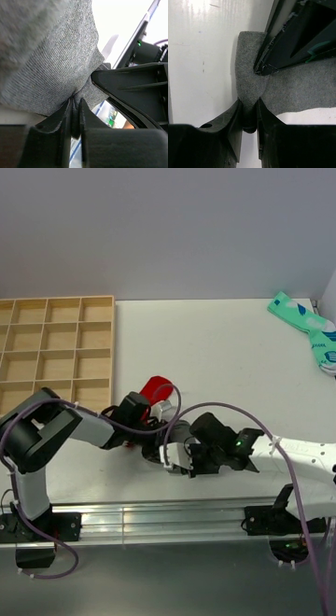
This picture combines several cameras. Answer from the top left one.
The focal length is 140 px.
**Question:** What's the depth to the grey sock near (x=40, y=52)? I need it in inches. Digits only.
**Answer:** 3.4

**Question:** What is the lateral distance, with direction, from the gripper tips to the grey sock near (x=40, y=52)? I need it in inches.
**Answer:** left 0.8

